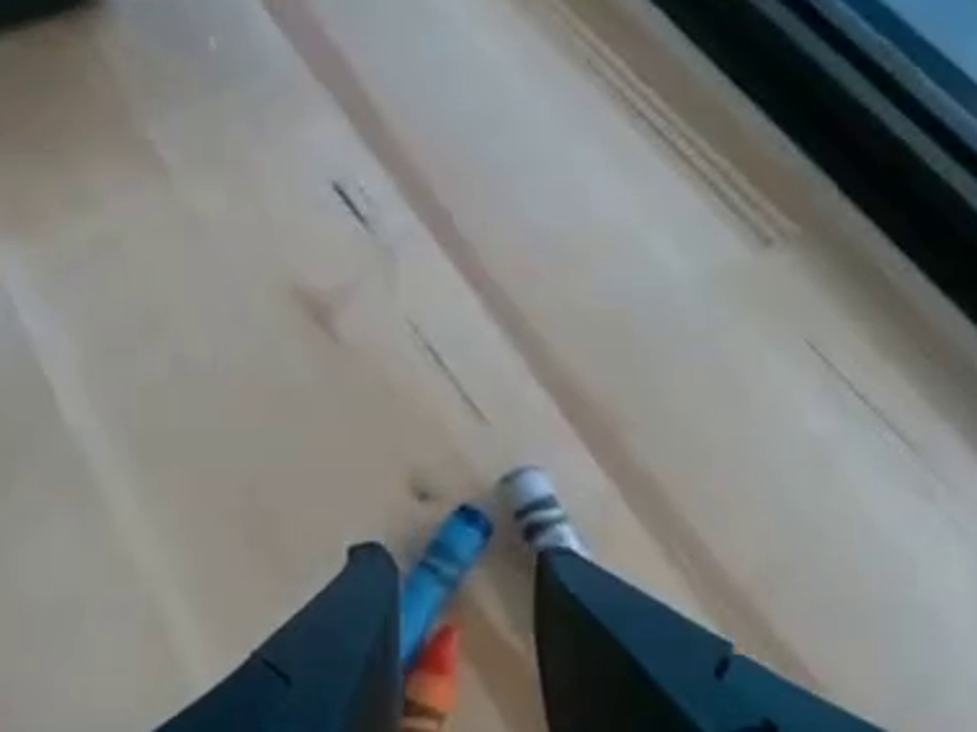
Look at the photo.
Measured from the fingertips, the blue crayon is 0.04 meters away.
